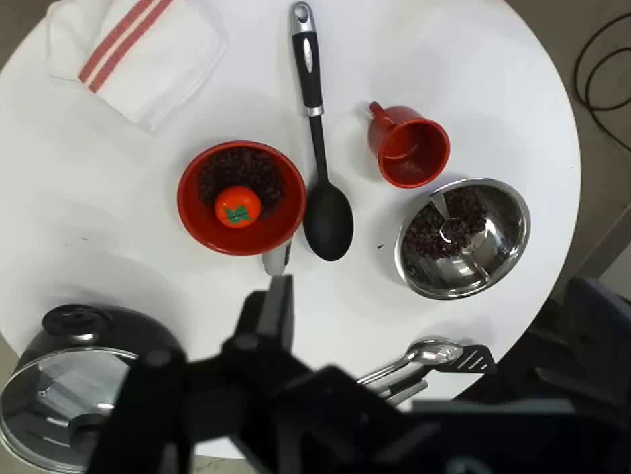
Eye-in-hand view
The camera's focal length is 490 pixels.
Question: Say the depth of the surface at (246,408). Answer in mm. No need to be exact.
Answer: About 116 mm from the camera.

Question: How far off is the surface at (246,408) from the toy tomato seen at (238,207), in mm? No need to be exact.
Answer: Estimated: 548 mm.

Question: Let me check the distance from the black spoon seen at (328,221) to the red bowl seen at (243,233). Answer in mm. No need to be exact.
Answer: About 119 mm.

